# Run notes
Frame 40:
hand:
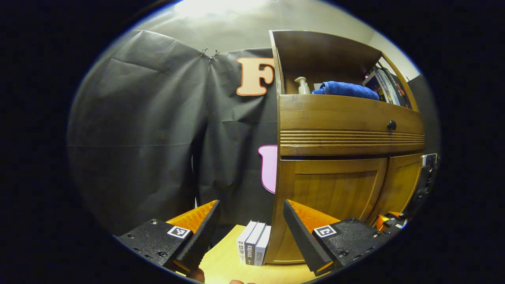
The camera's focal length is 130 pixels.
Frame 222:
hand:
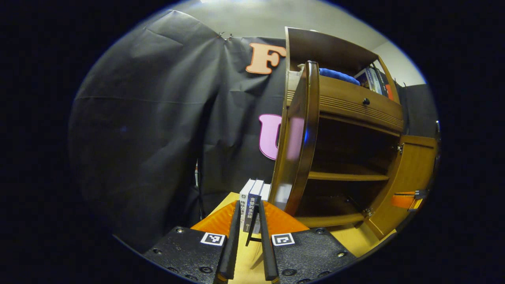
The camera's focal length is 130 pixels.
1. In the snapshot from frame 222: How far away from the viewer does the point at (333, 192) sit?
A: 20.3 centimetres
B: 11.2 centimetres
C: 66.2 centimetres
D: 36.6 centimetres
C
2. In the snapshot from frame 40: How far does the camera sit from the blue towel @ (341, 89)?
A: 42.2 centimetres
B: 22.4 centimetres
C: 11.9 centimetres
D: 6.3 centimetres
B
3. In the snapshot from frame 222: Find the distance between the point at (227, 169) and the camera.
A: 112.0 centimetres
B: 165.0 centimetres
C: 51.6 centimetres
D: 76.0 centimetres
D
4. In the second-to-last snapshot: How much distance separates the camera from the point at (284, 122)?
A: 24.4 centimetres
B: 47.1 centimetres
A
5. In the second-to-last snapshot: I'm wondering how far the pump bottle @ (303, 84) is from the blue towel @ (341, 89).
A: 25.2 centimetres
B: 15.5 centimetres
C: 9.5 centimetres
A
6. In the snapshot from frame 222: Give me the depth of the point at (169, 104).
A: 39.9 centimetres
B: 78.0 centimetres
A
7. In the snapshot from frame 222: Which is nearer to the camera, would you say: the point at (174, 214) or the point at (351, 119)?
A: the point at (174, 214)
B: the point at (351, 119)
B
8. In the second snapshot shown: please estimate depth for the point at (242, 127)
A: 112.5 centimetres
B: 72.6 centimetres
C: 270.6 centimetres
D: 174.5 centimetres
B
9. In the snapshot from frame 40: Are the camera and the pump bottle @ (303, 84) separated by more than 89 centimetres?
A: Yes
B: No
B
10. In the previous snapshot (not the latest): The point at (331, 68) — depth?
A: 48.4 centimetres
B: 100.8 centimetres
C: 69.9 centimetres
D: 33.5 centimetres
A
